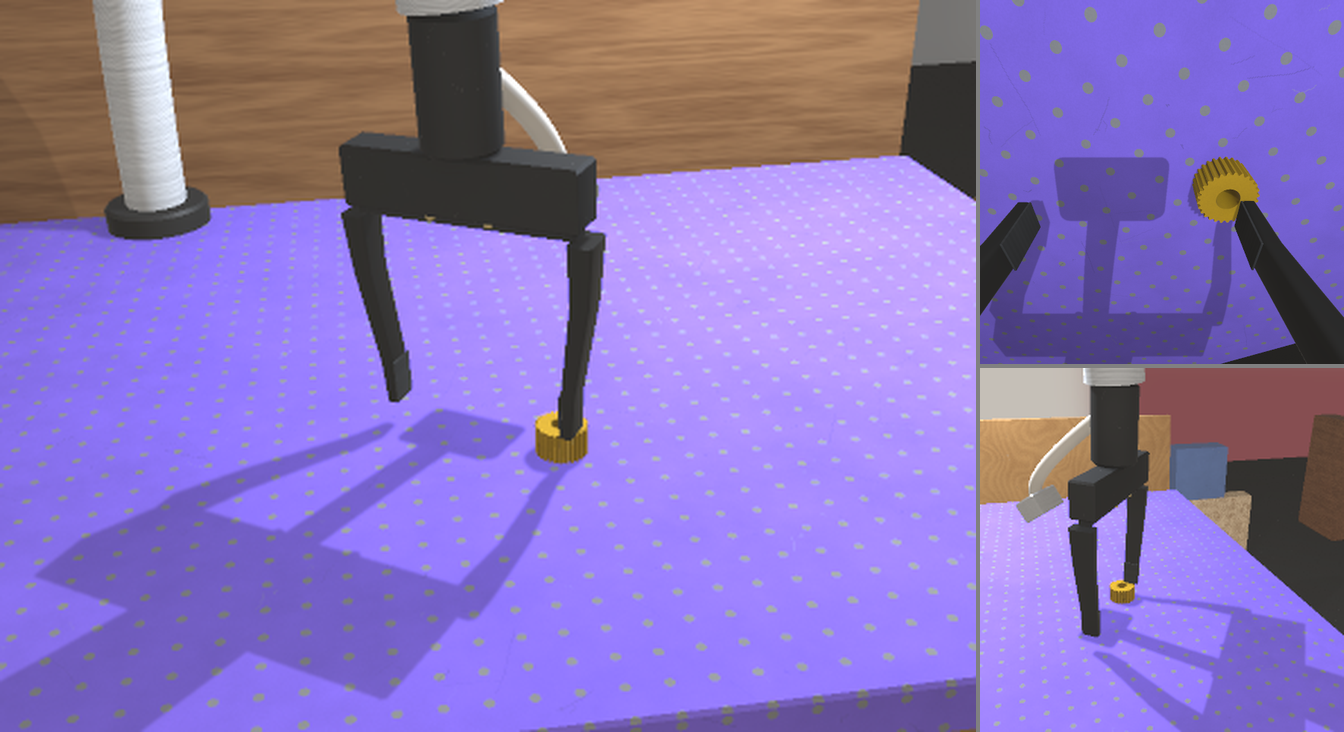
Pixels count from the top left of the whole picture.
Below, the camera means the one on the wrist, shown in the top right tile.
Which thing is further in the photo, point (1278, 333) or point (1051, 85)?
point (1278, 333)

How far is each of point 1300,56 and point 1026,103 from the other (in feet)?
0.403

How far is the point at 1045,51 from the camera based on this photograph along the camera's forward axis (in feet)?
0.314

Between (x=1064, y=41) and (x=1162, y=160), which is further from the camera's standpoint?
(x=1162, y=160)

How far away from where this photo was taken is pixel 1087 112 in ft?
0.360

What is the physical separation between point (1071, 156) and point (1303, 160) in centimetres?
12.3

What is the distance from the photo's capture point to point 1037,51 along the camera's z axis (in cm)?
9.6

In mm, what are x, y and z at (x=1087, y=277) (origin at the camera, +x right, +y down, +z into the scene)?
(-56, 72, 173)

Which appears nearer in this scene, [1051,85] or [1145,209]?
[1051,85]

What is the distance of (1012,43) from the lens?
9.4 cm

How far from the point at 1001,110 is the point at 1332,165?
0.172 meters

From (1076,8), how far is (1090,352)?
287 mm

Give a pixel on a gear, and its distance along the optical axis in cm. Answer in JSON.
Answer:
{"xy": [1219, 181], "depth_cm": 11.2}

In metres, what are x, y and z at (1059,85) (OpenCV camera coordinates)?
(-0.046, -0.043, 0.103)

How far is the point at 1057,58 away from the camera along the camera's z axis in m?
0.097

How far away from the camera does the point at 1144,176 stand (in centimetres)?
12.9

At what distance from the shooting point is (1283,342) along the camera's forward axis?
0.762ft

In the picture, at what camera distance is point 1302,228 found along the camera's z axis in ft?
0.501
